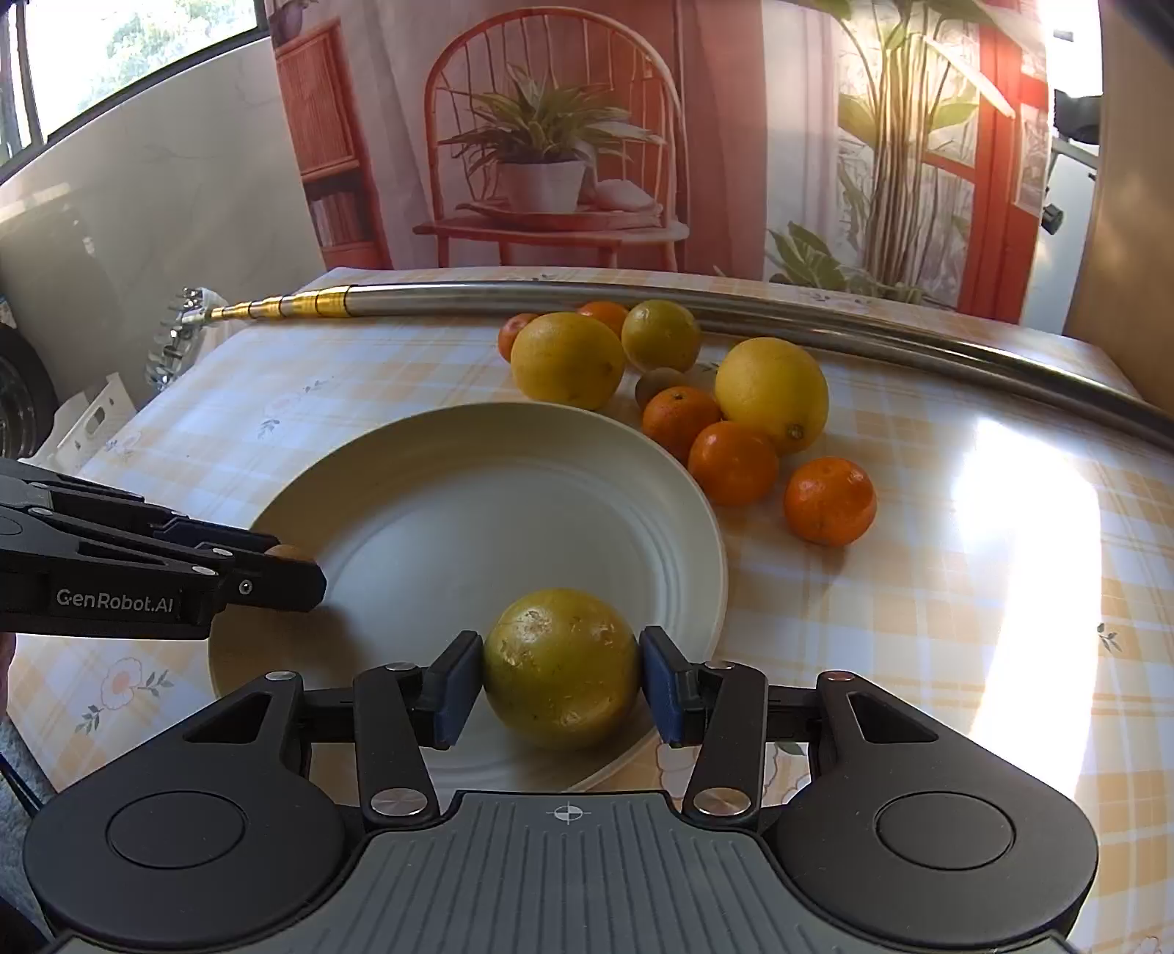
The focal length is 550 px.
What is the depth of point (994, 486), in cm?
22.4
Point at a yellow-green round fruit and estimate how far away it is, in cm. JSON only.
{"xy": [562, 664], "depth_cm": 12.3}
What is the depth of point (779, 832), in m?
0.051
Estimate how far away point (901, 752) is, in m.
0.061
